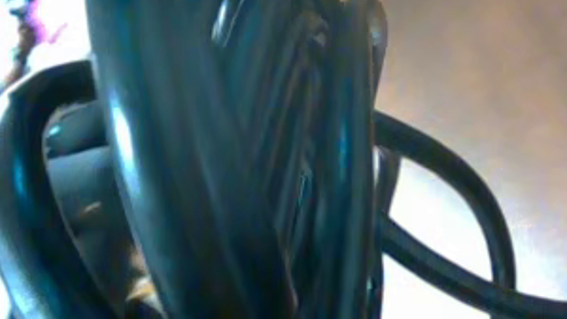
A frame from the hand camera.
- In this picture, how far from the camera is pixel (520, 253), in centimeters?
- ~32.5 centimeters.
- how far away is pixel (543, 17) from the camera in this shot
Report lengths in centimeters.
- ~43.6 centimeters.
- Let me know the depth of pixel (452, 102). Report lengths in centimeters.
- ~45.5 centimeters.
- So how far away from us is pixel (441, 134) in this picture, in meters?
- ~0.440 meters.
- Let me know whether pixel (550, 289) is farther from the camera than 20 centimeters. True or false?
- True.
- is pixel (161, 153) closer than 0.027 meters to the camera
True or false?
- False.
